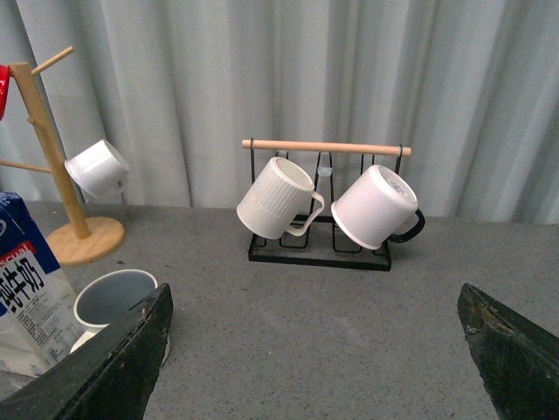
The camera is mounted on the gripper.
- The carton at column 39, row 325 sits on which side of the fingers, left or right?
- Left
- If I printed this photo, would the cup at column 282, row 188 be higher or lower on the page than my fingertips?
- Higher
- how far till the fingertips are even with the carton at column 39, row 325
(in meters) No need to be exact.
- 0.16 meters
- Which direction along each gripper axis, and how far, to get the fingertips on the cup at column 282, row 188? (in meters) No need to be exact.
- 0.01 meters to the left, 0.14 meters down, 0.35 meters forward
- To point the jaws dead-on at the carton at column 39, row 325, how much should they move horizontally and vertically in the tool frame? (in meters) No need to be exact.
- 0.24 meters to the left, 0.19 meters down
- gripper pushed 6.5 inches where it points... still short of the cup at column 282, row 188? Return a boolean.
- True
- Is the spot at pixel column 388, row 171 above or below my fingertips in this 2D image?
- Above
